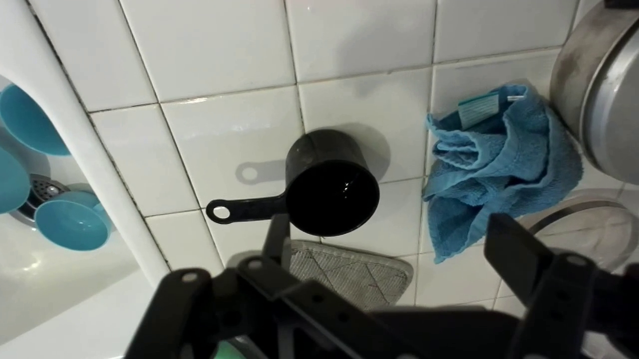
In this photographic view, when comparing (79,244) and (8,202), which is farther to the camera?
(79,244)

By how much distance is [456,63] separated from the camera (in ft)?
0.97

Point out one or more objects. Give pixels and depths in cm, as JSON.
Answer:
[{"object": "grey quilted mat", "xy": [350, 273], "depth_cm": 41.9}, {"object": "crumpled blue cloth", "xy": [499, 159], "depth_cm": 27.7}, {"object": "long handle", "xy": [256, 209], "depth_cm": 28.6}]

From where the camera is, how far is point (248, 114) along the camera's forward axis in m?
0.30

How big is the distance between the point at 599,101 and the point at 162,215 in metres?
0.37

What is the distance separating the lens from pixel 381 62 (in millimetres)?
290

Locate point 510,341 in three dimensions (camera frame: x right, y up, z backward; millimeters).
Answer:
(39, -33, -76)

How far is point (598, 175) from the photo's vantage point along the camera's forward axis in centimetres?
38.0

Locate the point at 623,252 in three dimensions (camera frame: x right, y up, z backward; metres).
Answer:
(0.348, -0.081, -0.424)

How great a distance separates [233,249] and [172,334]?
31.4cm

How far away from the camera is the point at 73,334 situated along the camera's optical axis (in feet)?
1.78

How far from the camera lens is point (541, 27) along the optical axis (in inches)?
11.32

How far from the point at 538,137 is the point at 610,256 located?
0.25 metres

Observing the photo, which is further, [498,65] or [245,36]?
[498,65]

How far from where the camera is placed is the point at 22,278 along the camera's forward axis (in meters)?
0.62

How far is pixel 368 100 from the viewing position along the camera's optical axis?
0.31 metres

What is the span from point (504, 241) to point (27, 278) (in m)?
0.76

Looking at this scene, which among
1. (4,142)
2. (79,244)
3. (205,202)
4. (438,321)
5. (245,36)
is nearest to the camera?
(438,321)
